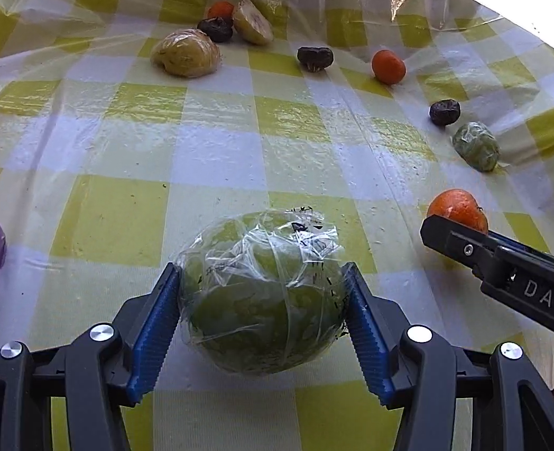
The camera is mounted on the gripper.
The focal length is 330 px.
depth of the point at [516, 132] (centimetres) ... 30.2
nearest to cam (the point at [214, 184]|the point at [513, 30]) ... point at [214, 184]
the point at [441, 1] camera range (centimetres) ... 38.4
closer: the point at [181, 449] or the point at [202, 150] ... point at [181, 449]
